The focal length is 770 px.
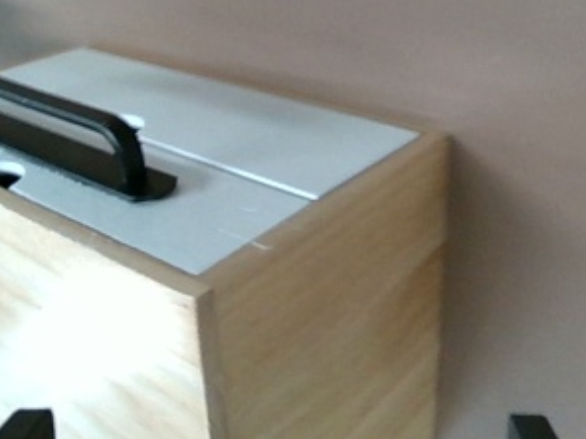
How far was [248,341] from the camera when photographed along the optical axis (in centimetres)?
34.1

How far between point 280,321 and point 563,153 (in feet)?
0.563

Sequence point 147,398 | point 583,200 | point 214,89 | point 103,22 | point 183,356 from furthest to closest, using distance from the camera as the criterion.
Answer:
point 103,22
point 214,89
point 583,200
point 147,398
point 183,356

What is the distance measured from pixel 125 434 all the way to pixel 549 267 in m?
0.242

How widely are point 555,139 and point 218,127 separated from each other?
0.626 feet

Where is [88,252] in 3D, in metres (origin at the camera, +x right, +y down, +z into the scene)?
(-0.090, 0.014, 0.346)

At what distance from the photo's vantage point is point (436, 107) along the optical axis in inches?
17.03

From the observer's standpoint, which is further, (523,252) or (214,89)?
(214,89)

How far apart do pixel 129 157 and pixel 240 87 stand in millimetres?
144

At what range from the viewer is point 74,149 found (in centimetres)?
42.6

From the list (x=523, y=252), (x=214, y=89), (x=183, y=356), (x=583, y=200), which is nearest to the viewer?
(x=183, y=356)

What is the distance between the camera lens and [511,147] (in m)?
0.411

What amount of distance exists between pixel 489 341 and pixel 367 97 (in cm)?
16.9

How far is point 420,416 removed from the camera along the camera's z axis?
51.6 centimetres

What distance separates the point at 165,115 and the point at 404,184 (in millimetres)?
159

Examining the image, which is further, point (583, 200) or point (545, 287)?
point (545, 287)

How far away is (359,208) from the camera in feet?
1.243

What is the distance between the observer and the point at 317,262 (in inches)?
14.34

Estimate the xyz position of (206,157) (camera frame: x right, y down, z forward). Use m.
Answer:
(-0.046, -0.034, 0.416)

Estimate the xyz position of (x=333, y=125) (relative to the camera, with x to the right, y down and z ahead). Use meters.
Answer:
(0.024, -0.055, 0.445)

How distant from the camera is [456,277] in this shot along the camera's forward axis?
1.557 ft

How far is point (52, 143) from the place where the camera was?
43.7 centimetres

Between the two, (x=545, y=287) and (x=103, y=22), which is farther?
(x=103, y=22)
